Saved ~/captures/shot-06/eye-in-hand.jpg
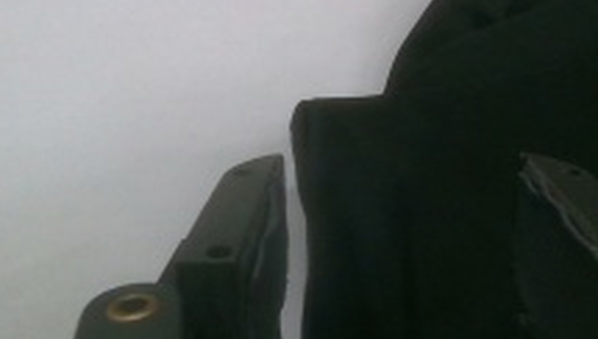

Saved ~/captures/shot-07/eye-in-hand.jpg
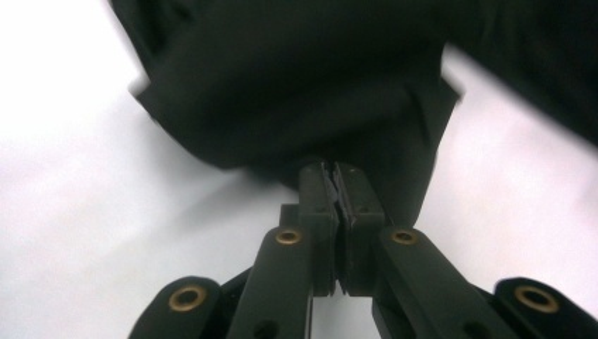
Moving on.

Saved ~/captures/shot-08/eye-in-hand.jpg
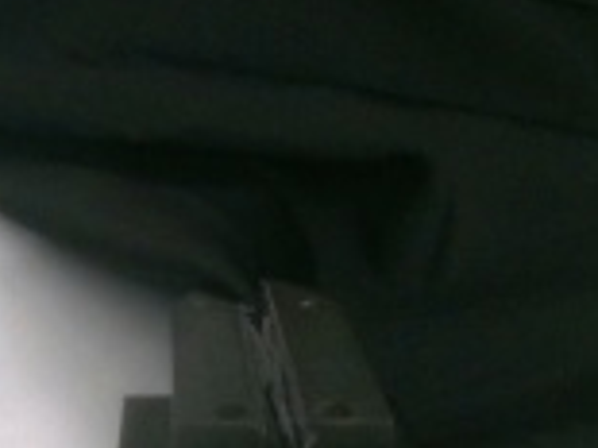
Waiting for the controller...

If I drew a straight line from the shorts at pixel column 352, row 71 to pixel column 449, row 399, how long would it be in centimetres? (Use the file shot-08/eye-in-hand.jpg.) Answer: 6.0 cm
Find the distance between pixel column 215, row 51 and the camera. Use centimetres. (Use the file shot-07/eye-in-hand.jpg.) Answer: 9.8 cm
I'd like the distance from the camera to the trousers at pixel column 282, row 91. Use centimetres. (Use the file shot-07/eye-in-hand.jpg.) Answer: 11.0 cm
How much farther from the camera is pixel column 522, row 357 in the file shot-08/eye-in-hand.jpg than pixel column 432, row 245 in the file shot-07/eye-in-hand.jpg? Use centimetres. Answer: 6.4 cm
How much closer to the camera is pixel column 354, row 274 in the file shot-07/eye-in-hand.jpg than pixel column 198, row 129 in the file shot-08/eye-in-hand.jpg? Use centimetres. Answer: 4.2 cm
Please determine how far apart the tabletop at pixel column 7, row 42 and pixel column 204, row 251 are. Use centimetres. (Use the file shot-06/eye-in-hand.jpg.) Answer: 18.2 cm
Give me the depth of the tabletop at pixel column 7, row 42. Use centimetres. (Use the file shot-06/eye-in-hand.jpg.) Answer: 22.3 cm
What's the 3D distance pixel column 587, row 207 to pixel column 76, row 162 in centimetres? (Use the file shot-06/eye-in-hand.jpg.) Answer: 15.5 cm
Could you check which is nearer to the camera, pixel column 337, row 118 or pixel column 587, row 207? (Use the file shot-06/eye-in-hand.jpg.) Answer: pixel column 587, row 207
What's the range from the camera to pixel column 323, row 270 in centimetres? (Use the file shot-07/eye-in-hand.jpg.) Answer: 7.9 cm
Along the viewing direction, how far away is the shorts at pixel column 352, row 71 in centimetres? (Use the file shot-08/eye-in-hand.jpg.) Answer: 15.1 cm
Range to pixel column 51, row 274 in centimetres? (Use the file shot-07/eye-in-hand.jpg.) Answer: 10.1 cm
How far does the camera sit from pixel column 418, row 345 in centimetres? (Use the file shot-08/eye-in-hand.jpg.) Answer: 12.5 cm
